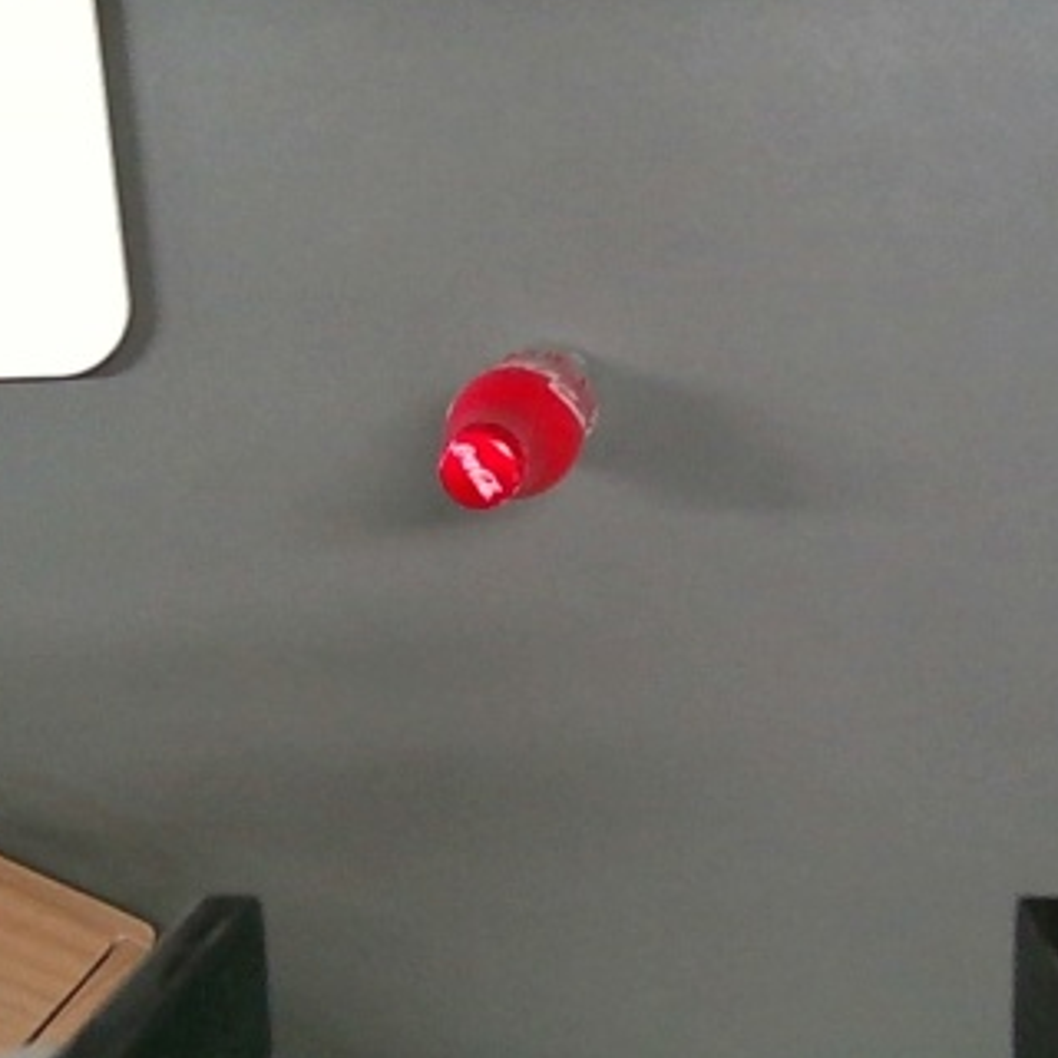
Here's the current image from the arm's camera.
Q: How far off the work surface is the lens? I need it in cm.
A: roughly 60.9 cm
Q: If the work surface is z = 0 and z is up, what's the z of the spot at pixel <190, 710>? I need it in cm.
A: roughly 0.0 cm
